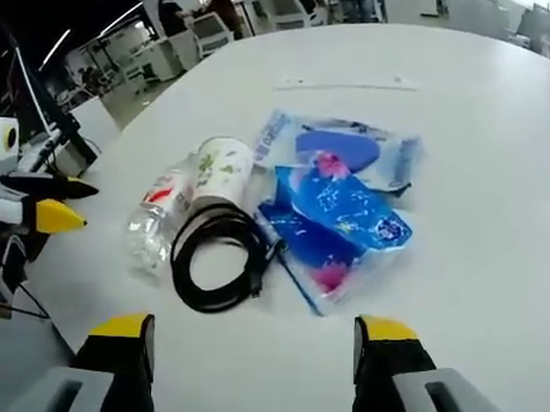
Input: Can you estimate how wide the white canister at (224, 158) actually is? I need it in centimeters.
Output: 6.0 cm
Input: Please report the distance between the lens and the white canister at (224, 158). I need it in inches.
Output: It's 10.7 in away.
